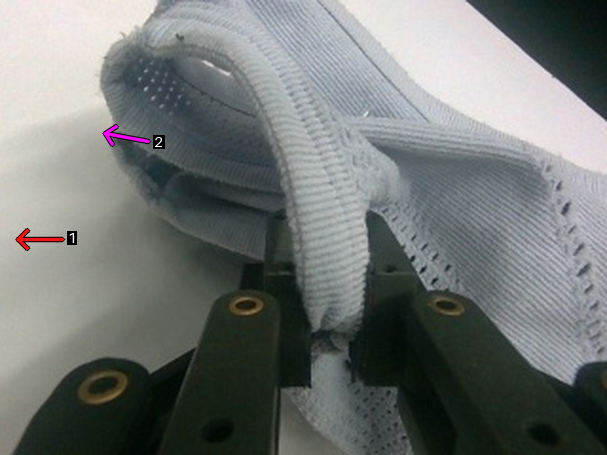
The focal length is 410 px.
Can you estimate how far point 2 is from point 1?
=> about 5.4 cm
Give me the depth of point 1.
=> about 12.8 cm
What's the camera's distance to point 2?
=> about 16.0 cm
